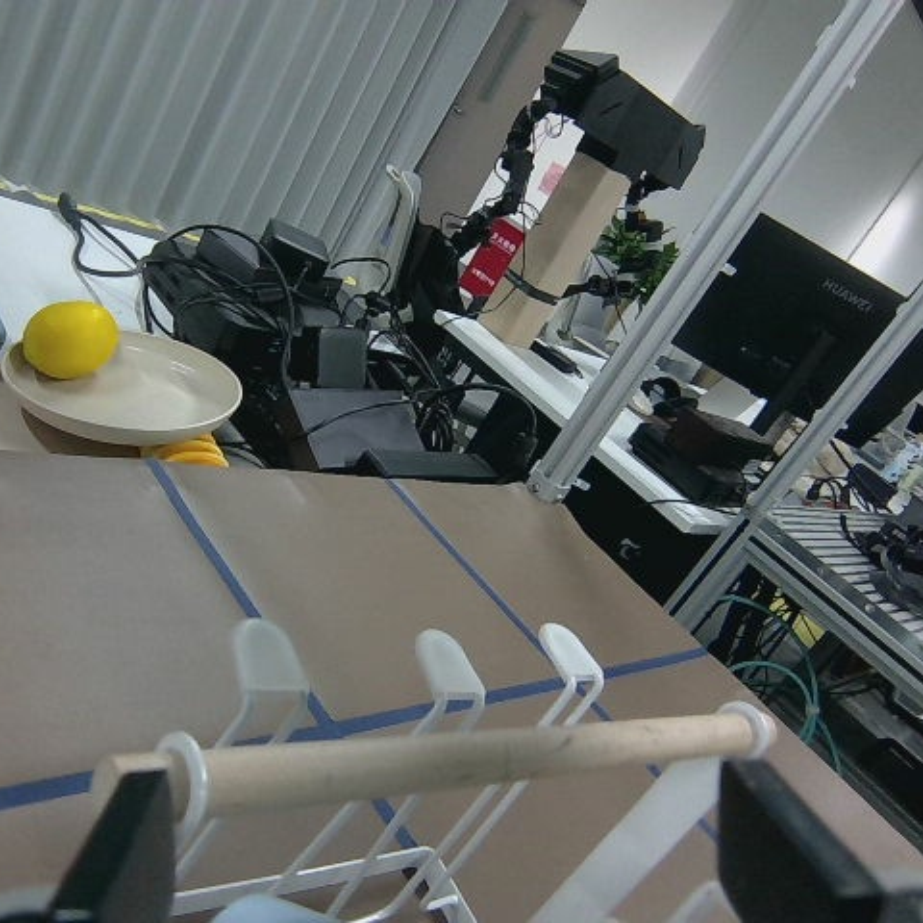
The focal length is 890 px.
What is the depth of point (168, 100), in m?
3.064
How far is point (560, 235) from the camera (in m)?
1.790
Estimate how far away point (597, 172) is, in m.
1.737
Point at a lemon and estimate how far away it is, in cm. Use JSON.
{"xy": [72, 337], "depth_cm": 75.0}
